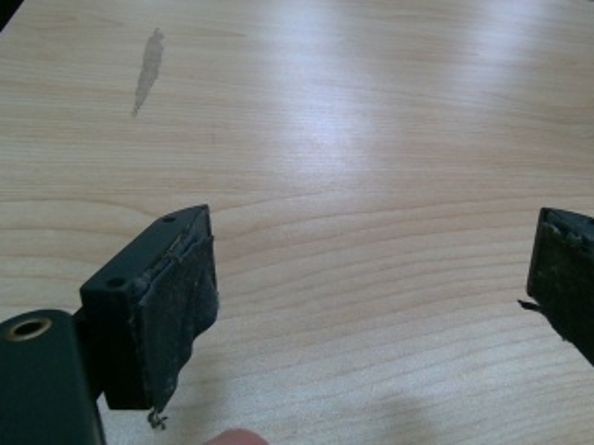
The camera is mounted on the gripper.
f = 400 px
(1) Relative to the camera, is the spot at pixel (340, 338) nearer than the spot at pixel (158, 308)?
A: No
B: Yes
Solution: A
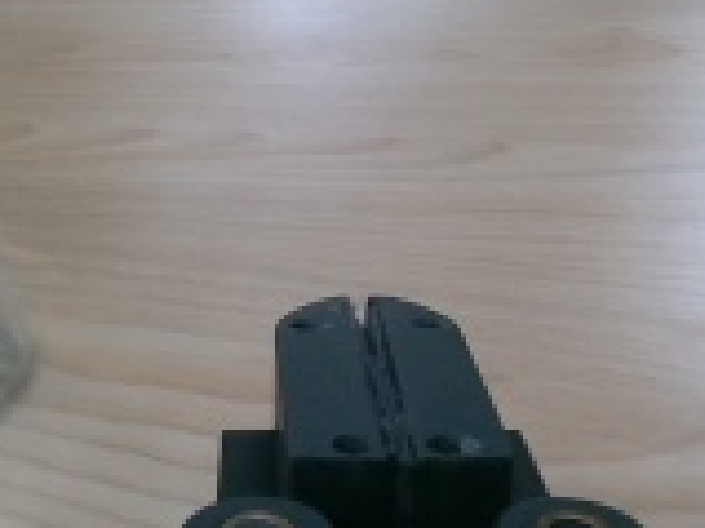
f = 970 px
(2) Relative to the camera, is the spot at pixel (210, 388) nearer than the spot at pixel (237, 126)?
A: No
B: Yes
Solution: B
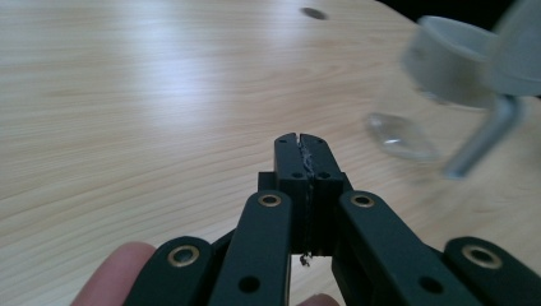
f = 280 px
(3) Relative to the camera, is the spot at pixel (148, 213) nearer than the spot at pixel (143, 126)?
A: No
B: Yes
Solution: B
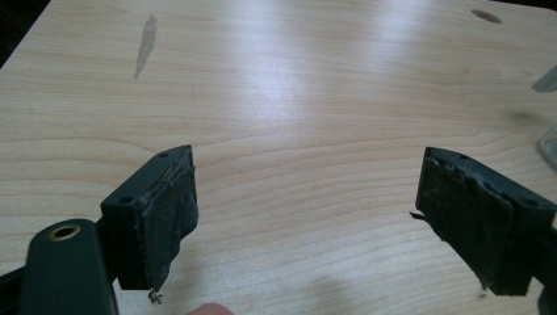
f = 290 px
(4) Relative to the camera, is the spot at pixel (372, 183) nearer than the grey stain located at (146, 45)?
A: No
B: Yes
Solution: B
